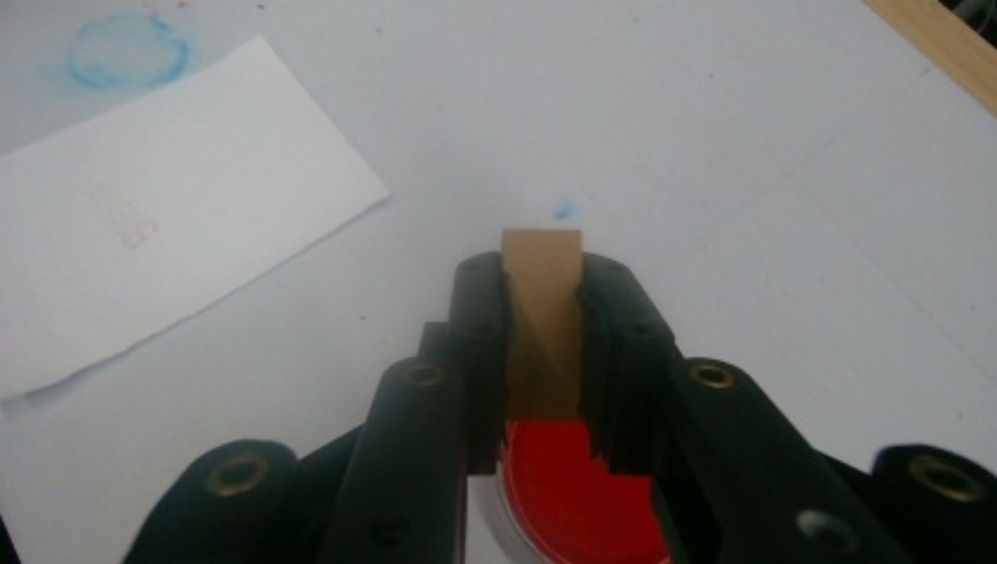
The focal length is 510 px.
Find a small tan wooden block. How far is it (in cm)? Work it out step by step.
Position in the image: (542, 252)
Edge pixels: (542, 231), (542, 417)
Size in the image = 417 − 231 = 186 px
Actual size ≈ 3.6 cm
Depth = focal length × actual size ÷ size in the image = 510 × 3.6 ÷ 186 = 9.9 cm
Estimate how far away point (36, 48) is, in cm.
22.1
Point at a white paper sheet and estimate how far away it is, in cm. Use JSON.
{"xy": [161, 203], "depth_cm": 20.4}
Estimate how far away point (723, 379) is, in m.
0.074
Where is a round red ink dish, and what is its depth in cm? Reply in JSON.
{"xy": [584, 515], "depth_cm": 17.1}
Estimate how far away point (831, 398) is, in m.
0.217
